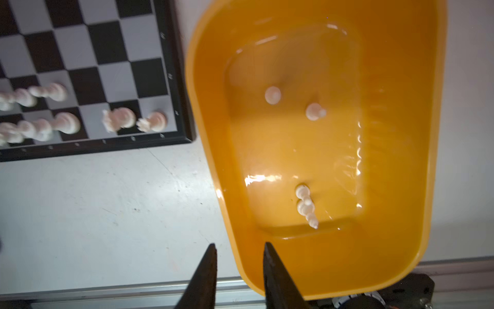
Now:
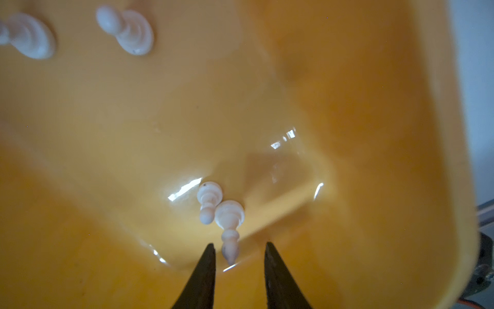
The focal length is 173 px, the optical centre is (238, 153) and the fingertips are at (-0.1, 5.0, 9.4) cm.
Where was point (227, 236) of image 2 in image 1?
[311, 216]
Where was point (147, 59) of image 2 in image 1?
[309, 120]
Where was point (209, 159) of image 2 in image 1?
[310, 173]
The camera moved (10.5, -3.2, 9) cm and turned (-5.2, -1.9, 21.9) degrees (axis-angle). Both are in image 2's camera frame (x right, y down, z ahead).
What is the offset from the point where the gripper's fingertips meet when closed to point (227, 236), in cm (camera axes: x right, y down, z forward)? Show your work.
In image 1: (311, 216)
Lens distortion: small
Without the rotation = (311, 216) rotated by (5.2, 1.9, -21.9) degrees = (331, 168)
Disparity in x = 331 - 227 = 104 px
Pixels from centre = 331 - 238 = 93 px
Depth = (focal length · move right - pixels from centre · move ahead) / disparity = (173 · 10.5 - 93 · 9) / 104 = (1816.5 - 837) / 104 = 979.5 / 104 = 9.4 cm
Right of the camera ≈ -0.6 cm
Down from the camera ≈ 4.2 cm
From the fingertips = (right, down, depth) - fingertips = (-0.6, 4.2, 9.4) - (-0.1, 5.0, 9.4) = (-0.5, -0.8, 0.0) cm
Between the fingers? yes
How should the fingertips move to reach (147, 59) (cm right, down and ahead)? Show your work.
In image 1: (309, 120)
Lens distortion: small
Without the rotation = (309, 120) rotated by (5.2, 1.9, -21.9) degrees = (297, 77)
Disparity in x = 297 - 147 = 150 px
Pixels from centre = 297 - 238 = 59 px
Depth = (focal length · move right - pixels from centre · move ahead) / disparity = (173 · 10.5 - 59 · 9) / 150 = (1816.5 - 531) / 150 = 1285.5 / 150 = 8.6 cm
Right of the camera ≈ -4.5 cm
Down from the camera ≈ -4.4 cm
From the fingertips = (right, down, depth) - fingertips = (-4.5, -4.4, 8.6) - (-0.1, 5.0, 9.4) = (-4.4, -9.4, -0.8) cm
Between the fingers? no
